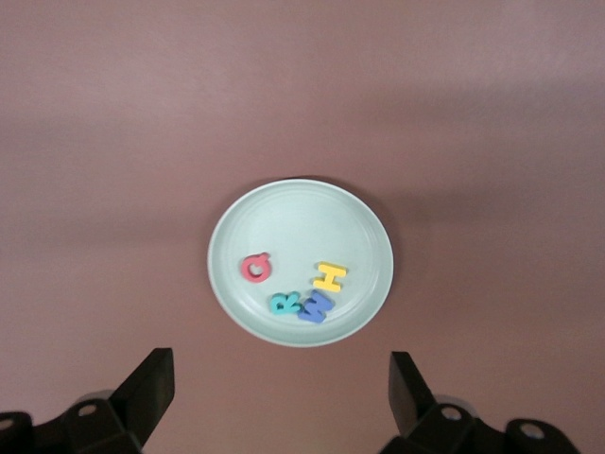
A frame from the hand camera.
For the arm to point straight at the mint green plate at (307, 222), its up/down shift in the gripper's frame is 50 mm up.
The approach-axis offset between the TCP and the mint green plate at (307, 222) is 242 mm.
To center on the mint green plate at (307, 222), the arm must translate right.
